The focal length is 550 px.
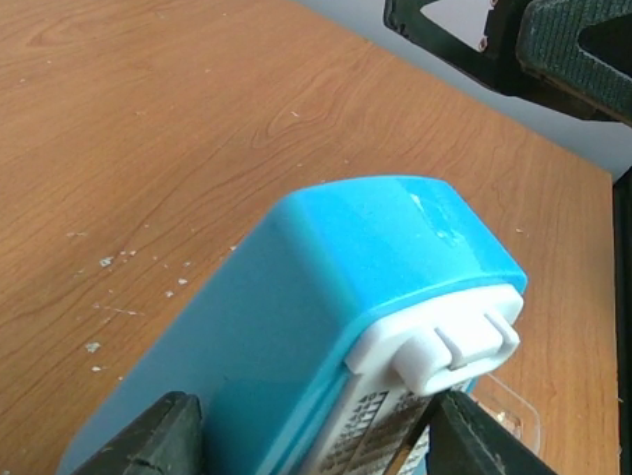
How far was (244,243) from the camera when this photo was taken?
0.09m

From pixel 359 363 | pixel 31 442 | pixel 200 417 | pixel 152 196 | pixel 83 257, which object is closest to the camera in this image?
pixel 359 363

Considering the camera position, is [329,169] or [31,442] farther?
[329,169]

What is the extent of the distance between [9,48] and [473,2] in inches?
19.70

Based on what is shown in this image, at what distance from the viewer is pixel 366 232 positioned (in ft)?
0.25

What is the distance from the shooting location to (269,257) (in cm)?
8.1

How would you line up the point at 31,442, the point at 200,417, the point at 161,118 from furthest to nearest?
1. the point at 161,118
2. the point at 31,442
3. the point at 200,417

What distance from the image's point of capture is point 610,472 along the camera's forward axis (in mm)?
327

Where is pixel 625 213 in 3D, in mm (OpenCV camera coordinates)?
(337, -27, 596)

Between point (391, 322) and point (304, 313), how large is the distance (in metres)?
0.01

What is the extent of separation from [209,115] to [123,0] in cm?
19.1

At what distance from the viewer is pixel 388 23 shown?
0.762 ft

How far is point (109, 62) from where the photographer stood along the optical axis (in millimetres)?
445

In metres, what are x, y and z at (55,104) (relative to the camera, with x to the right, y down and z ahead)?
(-0.187, -0.095, 0.383)

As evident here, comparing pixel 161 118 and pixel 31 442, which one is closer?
pixel 31 442

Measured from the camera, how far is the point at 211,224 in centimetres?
35.4

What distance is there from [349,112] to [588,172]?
30.2 cm

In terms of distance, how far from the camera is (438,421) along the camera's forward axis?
0.09 m

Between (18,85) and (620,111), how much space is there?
0.38 metres

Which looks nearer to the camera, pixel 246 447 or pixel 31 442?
pixel 246 447

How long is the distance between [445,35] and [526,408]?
0.23 meters

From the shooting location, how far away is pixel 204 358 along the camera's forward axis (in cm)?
9.2

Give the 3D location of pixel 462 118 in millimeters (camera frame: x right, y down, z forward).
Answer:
(163, -133, 609)
